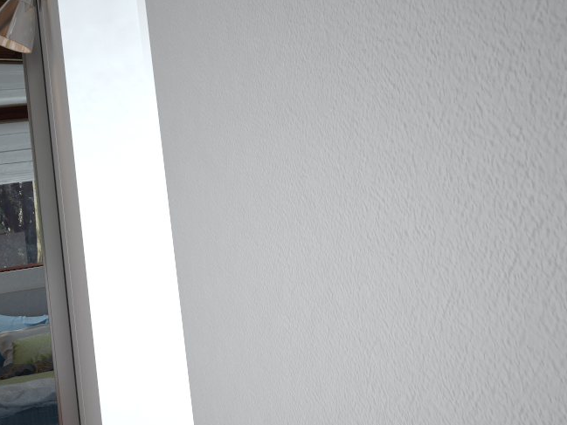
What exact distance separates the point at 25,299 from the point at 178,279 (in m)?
5.72

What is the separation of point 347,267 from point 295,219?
0.17 feet

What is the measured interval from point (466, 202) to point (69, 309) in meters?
2.10

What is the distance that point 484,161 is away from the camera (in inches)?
7.7

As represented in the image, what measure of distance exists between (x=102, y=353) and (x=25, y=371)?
3720mm

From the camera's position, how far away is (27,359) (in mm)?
5171

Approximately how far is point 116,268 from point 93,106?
32 centimetres

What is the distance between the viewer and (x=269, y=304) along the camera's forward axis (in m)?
0.38

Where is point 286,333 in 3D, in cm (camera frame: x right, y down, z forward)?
(0, 6, 37)

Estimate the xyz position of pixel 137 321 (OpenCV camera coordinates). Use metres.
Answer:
(-0.28, 0.21, 1.50)

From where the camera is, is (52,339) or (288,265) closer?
(288,265)

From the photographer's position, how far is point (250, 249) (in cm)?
40

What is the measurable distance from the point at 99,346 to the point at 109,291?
0.35ft

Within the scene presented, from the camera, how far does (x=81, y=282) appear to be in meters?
1.62

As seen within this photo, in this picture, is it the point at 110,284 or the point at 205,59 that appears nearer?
the point at 205,59

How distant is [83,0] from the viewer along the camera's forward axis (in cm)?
145

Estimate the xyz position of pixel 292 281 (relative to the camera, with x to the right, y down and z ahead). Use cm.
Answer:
(0, 3, 35)

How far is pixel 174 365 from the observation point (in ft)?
5.01

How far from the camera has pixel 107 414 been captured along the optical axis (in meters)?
1.48

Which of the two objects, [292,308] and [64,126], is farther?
[64,126]

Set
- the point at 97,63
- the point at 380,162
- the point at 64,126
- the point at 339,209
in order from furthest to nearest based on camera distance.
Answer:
the point at 64,126
the point at 97,63
the point at 339,209
the point at 380,162

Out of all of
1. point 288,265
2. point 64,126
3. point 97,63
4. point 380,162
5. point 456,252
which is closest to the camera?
point 456,252

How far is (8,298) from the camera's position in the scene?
5905 millimetres
